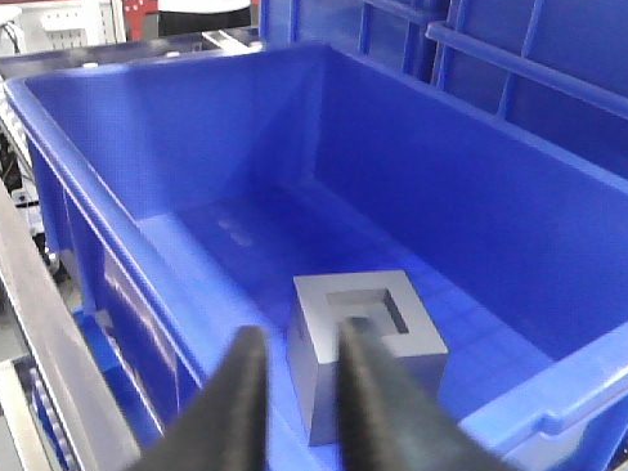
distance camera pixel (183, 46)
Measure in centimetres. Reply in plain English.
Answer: Close to 112.7 cm.
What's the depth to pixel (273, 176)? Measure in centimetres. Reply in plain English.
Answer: It's 73.8 cm away.
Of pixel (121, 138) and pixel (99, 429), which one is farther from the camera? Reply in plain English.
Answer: It would be pixel (121, 138).
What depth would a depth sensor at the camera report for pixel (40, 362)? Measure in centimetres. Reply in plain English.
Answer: Close to 47.2 cm.
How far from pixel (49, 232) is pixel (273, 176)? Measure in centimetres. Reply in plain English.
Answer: Around 26.2 cm.
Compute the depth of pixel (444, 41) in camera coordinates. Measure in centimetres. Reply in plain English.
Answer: 76.9 cm from the camera.
